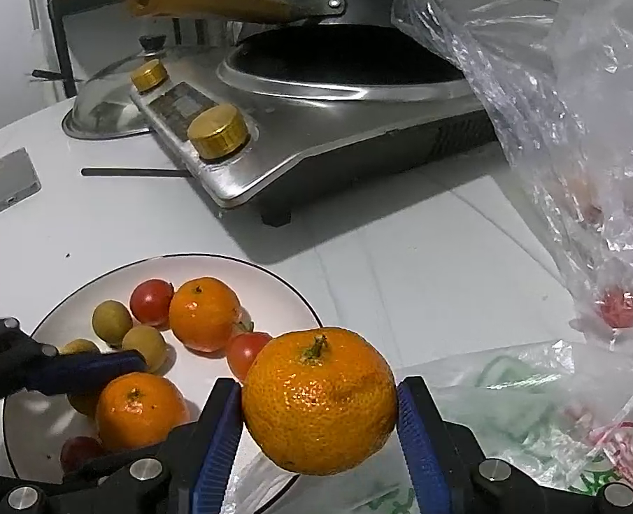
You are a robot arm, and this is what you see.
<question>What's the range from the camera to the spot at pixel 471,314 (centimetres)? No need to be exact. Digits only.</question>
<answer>26</answer>
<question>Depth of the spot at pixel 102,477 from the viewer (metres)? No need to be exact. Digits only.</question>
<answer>0.13</answer>
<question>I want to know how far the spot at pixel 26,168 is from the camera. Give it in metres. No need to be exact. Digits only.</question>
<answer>0.44</answer>
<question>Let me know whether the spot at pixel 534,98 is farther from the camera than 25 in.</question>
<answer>No</answer>
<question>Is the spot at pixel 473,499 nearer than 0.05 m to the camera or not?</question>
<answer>No</answer>
